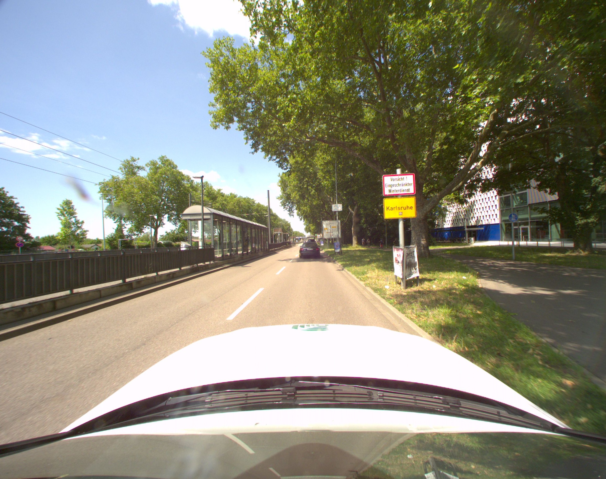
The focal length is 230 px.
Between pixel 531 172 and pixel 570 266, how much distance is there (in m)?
11.3

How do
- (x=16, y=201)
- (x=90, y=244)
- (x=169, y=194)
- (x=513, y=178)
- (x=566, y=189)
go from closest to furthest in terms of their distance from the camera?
(x=566, y=189) < (x=513, y=178) < (x=169, y=194) < (x=16, y=201) < (x=90, y=244)

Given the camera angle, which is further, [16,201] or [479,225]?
[16,201]

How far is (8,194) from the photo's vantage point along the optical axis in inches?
1780

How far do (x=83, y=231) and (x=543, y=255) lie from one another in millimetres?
53454

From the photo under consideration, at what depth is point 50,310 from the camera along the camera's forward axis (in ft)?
15.4

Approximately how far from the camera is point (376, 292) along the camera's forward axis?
6.39 metres

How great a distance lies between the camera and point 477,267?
456 inches

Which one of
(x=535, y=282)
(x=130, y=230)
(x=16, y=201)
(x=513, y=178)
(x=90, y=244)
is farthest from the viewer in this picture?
(x=90, y=244)

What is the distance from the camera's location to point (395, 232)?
1816 inches

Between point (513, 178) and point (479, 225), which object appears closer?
point (513, 178)

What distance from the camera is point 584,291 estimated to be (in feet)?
20.0

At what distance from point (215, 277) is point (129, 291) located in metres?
3.61

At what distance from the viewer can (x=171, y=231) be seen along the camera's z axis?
3081 inches

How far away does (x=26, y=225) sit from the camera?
4988 centimetres

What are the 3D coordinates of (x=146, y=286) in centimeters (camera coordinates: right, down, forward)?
(-518, 153, 731)

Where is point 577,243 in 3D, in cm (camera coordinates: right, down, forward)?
(2072, 43, 1740)

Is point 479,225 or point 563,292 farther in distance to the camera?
point 479,225

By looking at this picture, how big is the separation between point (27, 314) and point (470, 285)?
10.5 meters

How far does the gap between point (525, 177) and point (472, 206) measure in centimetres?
2693

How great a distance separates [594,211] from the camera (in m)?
16.7

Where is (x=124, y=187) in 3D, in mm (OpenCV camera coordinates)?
(-29422, -8021, 36500)

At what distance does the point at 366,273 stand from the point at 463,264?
6.60 meters
